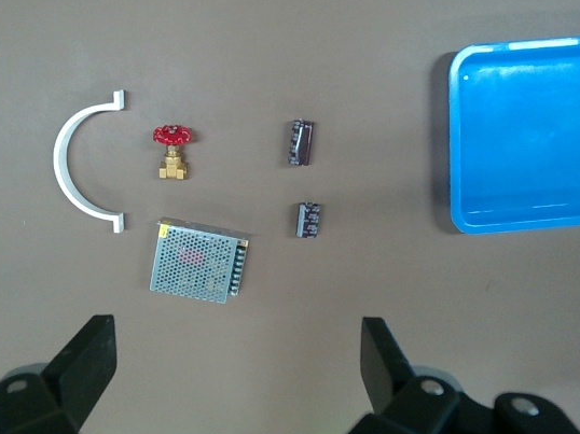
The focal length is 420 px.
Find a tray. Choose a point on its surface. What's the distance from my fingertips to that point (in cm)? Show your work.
Where the fingertips would meet: at (238, 340), depth ≈ 16.4 cm
Tray: at (527, 99), depth ≈ 59.9 cm
Ahead = object depth - fingertip depth = 59.9 - 16.4 = 43.5 cm
Right of the fingertips ≈ 39.1 cm
Down from the fingertips ≈ -18.2 cm
Straight-line distance = sqrt(ahead^2 + right^2 + down^2) = sqrt(43.5^2 + 39.1^2 + (-18.2)^2) = 61.3 cm
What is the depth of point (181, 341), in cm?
64.2
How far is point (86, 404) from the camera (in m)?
0.127
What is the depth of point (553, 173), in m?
0.616
